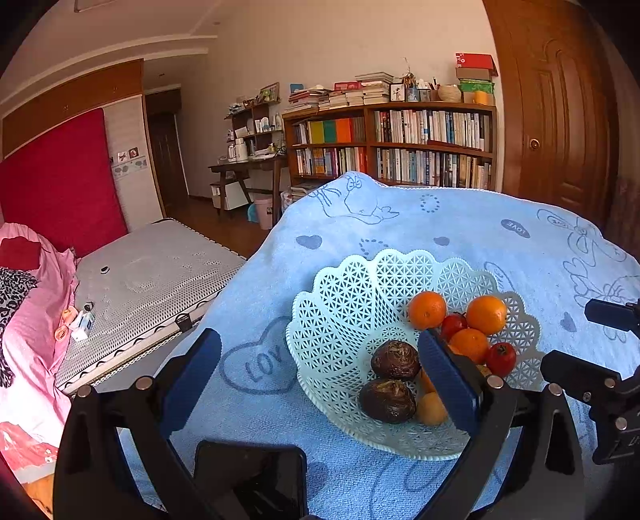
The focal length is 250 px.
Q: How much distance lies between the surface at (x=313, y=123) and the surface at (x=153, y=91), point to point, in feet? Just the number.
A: 14.0
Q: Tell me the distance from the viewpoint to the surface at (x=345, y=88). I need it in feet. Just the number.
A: 4.5
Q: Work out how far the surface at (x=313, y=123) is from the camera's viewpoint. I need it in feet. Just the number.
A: 5.9
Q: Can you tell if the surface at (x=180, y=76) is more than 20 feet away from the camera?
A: No
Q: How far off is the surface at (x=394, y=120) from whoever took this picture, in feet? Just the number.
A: 4.3
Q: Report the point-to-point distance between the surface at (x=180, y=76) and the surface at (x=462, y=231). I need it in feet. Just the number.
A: 17.6
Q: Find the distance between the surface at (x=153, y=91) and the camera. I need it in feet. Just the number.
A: 10.6
